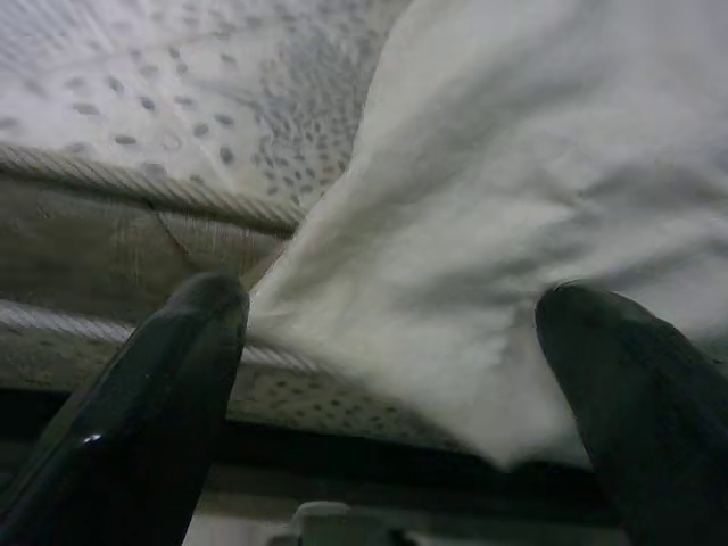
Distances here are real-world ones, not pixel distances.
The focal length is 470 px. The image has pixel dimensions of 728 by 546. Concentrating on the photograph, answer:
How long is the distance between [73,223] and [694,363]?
0.21 meters

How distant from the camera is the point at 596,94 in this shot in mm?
106

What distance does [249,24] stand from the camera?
271mm

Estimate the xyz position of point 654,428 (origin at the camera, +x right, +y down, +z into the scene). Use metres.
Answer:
(0.042, 0.023, 0.066)

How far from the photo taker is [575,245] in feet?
0.35

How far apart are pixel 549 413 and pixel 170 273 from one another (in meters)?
0.16

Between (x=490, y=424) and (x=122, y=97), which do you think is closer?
(x=490, y=424)

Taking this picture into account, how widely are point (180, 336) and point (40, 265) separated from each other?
16.2 cm

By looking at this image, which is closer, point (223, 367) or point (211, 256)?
point (223, 367)

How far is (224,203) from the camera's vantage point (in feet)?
0.65

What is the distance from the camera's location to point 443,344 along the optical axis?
0.11m

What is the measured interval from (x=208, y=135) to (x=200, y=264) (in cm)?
6.6

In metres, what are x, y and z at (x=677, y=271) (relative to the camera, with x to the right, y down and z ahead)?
(0.073, 0.000, 0.108)

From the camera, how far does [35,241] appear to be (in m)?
0.19

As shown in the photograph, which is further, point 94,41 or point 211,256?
point 94,41

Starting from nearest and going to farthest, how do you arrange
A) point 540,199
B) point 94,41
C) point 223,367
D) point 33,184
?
1. point 223,367
2. point 540,199
3. point 33,184
4. point 94,41

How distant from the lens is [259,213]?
19.8cm

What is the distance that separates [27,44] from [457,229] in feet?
0.80

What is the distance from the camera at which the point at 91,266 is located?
19.1cm

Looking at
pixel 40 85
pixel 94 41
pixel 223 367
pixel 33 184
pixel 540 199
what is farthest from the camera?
pixel 94 41

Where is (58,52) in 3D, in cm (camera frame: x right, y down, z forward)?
(-15.2, -10.8, 22.8)

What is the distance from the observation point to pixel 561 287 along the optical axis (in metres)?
0.10
